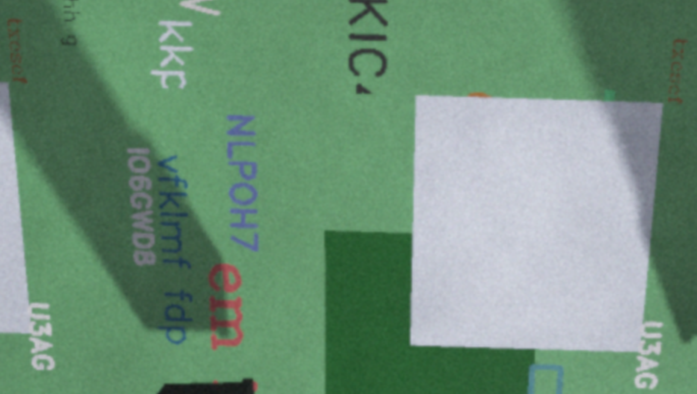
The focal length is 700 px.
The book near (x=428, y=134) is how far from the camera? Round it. 0.13 m
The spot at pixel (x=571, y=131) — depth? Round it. 0.12 m
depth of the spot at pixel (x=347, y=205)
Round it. 0.13 m
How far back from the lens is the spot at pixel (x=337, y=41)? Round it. 0.13 m
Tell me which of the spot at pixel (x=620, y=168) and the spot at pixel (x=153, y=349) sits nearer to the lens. the spot at pixel (x=620, y=168)
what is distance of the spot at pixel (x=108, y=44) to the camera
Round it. 0.13 m
